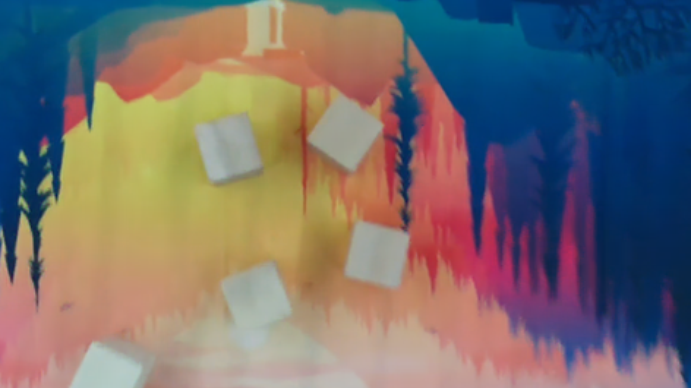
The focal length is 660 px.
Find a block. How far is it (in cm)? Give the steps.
Location: (378, 249)
Edge pixels: (370, 283), (384, 228)
Apparent size = √((384 - 370)² + (283 - 228)²) = 57 px
Actual size ≈ 3.1 cm
Depth = focal length · actual size / apparent size = 660 · 3.1 / 57 = 35.9 cm
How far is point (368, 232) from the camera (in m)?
0.354
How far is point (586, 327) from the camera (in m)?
0.368
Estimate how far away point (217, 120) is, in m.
0.346
